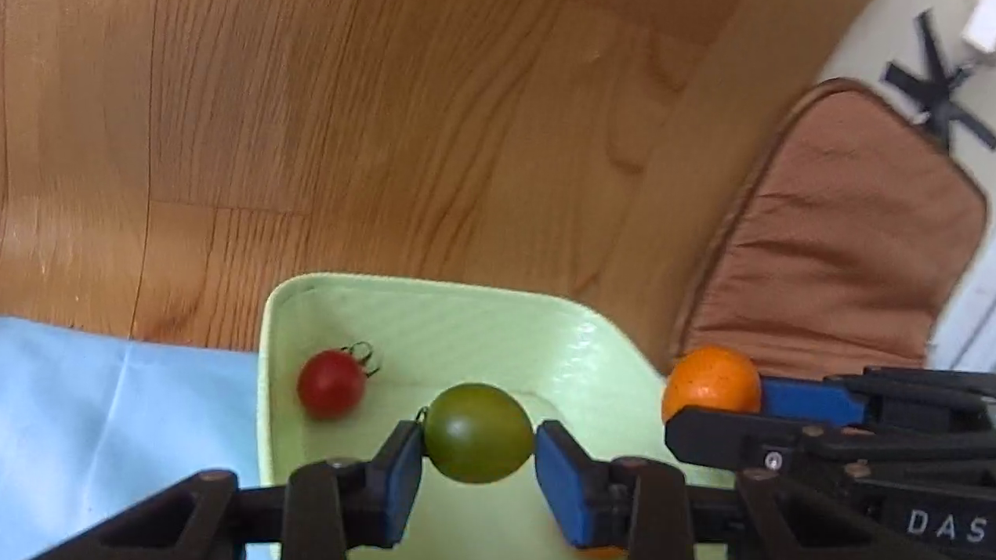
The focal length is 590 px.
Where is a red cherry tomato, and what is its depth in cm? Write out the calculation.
Location: (332, 383)
Opposite edges: (324, 421), (337, 350)
Span in pixels = √((337 − 324)² + (421 − 350)²) = 72 px
True span ≈ 3.1 cm
Distance from the camera = focal length × true span / span in pixels = 590 × 3.1 / 72 = 25.4 cm
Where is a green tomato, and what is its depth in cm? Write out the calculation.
Location: (476, 432)
Opposite edges: (472, 383), (485, 484)
Span in pixels = √((485 − 472)² + (484 − 383)²) = 102 px
True span ≈ 2.6 cm
Distance from the camera = focal length × true span / span in pixels = 590 × 2.6 / 102 = 15.0 cm
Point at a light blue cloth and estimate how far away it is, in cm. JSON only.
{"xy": [41, 411], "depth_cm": 18.8}
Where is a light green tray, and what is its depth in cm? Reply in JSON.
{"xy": [551, 326], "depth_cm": 29.7}
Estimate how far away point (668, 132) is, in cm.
30.7
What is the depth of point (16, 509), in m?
0.149
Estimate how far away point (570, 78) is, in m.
0.273
